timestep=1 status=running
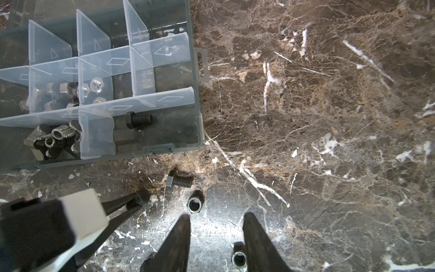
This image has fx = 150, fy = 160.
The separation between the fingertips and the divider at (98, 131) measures 8.3 in.
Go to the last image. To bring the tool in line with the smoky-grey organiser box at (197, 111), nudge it left.
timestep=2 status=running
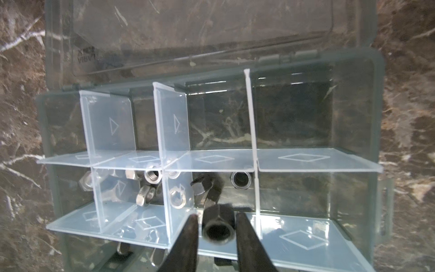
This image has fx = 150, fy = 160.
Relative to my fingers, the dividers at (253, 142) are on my right.
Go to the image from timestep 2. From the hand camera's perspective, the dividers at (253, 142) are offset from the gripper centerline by 1.5 in up.
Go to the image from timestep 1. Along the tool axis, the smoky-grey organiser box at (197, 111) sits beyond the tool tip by 4.5 in.
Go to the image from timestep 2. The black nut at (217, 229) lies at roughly 3.8 in from the camera.
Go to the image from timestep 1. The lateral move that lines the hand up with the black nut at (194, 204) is 1.3 in left.
